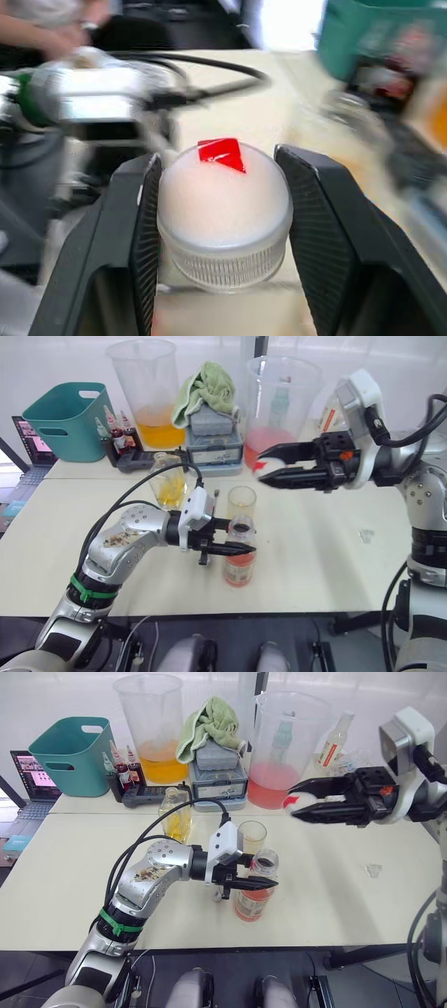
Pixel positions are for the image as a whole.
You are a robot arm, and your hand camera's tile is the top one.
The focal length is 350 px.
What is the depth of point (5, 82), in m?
0.34
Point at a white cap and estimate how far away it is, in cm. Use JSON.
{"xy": [223, 210], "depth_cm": 8.2}
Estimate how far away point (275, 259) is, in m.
0.09
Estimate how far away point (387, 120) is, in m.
0.54
